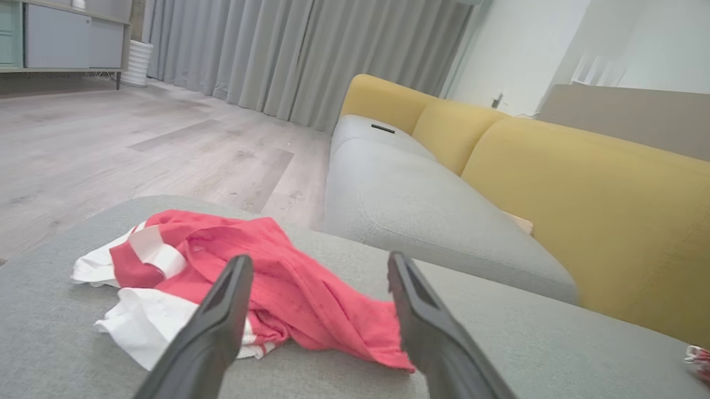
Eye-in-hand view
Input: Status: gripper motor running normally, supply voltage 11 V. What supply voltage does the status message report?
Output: The reported supply voltage is 11 V.
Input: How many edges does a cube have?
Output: A cube has twelve edges.
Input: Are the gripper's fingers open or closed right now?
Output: The gripper is open, with a gap between its two fingers.
Input: Which is closer: the garment at pixel (290, 282), the spot at (370, 237)?
Output: the garment at pixel (290, 282)
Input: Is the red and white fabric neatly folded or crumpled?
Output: Loosely crumpled
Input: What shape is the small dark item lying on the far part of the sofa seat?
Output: It looks like a thin, flat, elongated rectangle.
